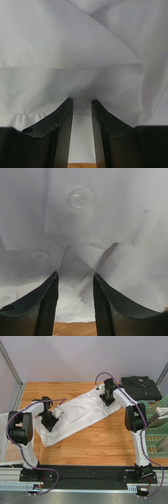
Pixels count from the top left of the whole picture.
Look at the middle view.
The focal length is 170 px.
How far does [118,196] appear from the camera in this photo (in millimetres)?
110

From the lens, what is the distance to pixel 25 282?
0.152 metres

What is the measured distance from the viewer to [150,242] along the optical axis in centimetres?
14.6

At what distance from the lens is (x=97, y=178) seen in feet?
0.328

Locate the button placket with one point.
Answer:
(78, 198)

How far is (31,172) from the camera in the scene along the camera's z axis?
9.1 cm

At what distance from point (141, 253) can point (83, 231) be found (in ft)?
0.203

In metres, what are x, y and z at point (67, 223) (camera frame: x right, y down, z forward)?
(-0.012, -0.020, 0.118)

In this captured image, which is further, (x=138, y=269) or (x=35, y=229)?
(x=138, y=269)

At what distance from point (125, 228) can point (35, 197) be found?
70mm

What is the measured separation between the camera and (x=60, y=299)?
179 mm

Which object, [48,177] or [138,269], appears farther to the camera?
[138,269]

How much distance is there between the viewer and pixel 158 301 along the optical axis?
0.744 ft

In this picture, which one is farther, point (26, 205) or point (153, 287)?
point (153, 287)

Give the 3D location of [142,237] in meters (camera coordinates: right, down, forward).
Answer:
(0.048, -0.012, 0.140)

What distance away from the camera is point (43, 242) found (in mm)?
125

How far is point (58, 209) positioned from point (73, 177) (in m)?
0.022
